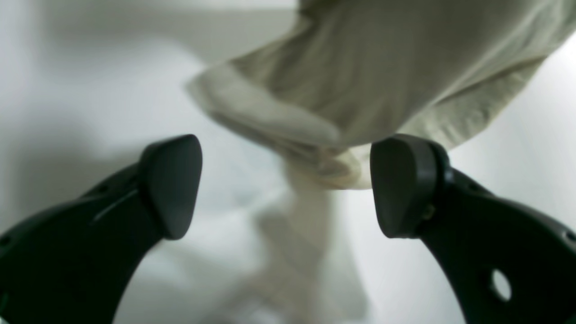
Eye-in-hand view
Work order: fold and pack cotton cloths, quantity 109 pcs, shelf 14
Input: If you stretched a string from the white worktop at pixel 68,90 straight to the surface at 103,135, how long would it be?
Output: 3.4 centimetres
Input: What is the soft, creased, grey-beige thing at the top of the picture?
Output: A piece of fabric
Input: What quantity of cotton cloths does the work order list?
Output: 109 pcs
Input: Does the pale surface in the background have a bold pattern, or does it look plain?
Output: It looks plain, with only soft shadows across it.
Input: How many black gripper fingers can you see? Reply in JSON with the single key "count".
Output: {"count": 2}
